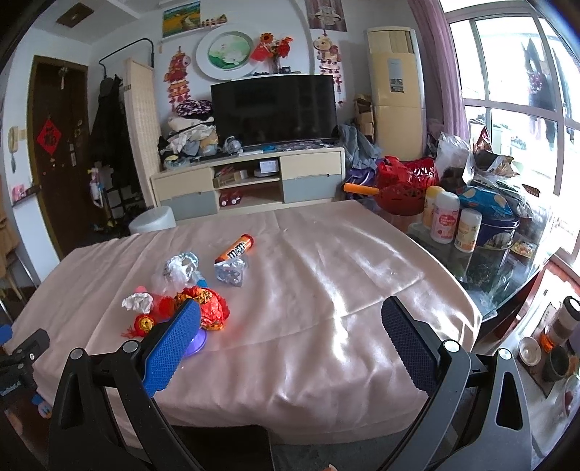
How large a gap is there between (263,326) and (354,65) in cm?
238.7

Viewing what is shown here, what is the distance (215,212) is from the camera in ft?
5.367

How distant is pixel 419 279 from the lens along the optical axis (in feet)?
1.009

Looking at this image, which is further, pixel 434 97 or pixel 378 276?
pixel 434 97

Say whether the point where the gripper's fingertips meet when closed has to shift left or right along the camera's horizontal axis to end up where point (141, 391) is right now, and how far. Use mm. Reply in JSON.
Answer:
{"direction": "left", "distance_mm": 44}

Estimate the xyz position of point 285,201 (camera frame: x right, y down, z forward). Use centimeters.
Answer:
(-3.2, -28.0, 166.7)

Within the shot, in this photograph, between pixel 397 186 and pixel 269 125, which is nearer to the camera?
pixel 397 186

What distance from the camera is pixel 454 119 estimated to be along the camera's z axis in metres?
1.196

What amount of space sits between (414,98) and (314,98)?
0.899 meters

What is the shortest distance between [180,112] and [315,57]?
1348 mm

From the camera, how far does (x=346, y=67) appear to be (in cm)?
167.1

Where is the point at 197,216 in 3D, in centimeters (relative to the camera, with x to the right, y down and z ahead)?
(-71.1, -17.0, 162.0)

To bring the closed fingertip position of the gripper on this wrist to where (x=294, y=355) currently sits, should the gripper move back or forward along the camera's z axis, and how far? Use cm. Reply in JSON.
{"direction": "forward", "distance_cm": 9.8}

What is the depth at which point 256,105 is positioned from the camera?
1.659 m

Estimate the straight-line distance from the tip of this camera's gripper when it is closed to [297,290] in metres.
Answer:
0.206

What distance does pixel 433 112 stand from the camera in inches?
56.57

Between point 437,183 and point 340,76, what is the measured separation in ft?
6.261

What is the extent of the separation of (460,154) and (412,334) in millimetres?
752

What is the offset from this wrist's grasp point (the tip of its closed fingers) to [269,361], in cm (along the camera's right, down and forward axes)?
(-2.3, 10.2, 9.5)

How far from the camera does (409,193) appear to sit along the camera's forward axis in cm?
47.2

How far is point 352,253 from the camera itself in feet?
1.330

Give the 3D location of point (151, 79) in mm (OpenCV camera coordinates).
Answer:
(-1215, -1402, 1299)

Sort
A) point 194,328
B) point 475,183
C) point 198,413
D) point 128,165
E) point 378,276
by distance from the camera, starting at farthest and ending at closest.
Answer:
point 128,165 → point 475,183 → point 378,276 → point 198,413 → point 194,328

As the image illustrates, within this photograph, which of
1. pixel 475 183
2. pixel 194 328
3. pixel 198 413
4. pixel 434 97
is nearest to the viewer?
pixel 194 328

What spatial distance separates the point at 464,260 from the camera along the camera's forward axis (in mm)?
370

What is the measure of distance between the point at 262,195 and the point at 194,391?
1.703m
